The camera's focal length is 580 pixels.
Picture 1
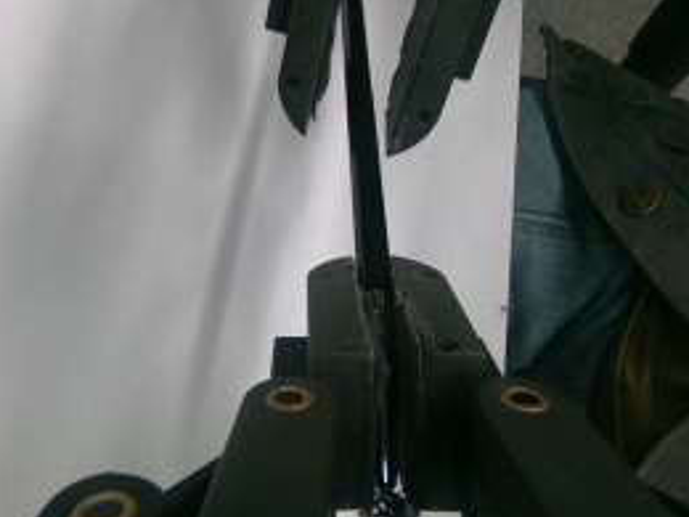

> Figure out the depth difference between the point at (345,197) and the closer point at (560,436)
0.125 metres
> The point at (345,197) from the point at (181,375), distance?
0.077 metres
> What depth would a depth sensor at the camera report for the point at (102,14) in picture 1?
0.189 metres
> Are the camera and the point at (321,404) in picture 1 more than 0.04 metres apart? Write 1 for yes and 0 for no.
1
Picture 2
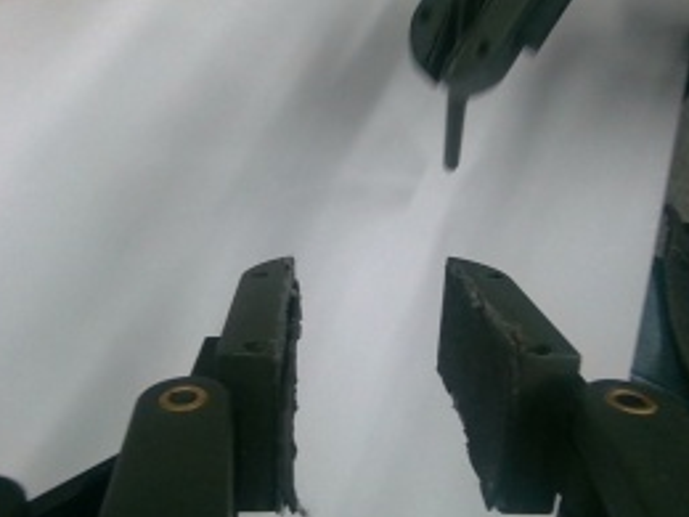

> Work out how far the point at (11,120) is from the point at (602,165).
0.244 metres
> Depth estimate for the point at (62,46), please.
0.228 metres
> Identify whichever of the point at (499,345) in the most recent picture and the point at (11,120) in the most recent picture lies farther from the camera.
the point at (11,120) in the most recent picture
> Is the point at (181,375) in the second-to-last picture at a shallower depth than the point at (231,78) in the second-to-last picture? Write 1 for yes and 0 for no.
1
